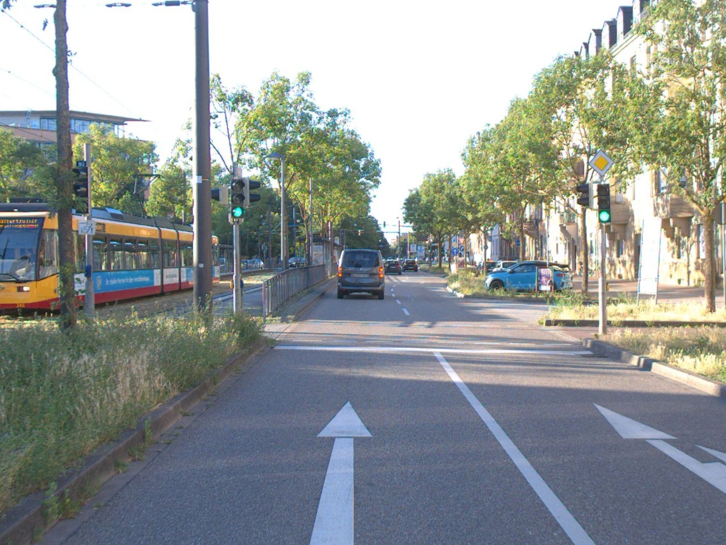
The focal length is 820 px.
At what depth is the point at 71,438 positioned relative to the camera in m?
5.67

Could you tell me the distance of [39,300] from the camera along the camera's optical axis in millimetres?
23469

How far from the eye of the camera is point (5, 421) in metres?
6.07

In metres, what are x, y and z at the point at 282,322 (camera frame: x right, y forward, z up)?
(-1.97, 20.15, -1.17)

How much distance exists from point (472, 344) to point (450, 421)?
7.61 meters

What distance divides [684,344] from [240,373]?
7597mm

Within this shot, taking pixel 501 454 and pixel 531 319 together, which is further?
pixel 531 319

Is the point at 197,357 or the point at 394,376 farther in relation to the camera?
the point at 394,376

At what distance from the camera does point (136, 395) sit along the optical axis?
782 cm

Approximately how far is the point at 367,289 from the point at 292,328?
1263cm

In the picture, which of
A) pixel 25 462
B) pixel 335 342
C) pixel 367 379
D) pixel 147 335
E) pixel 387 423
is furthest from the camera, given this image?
pixel 335 342

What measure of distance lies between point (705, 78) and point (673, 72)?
1437 millimetres

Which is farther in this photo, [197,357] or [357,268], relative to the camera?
[357,268]

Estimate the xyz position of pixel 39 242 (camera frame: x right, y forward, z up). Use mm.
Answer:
(-9456, 24177, 825)

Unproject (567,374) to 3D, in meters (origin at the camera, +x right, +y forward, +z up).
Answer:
(2.86, 11.37, -1.36)

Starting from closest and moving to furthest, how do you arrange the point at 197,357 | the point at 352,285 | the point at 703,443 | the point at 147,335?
the point at 703,443
the point at 197,357
the point at 147,335
the point at 352,285

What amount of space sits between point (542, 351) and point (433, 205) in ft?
194

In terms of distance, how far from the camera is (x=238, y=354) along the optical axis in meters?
12.0

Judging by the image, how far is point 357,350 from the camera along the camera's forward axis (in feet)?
46.6

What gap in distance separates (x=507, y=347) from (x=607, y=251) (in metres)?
47.1

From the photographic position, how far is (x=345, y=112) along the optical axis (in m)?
32.9

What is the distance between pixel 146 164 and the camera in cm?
4604

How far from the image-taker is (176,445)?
6.85m
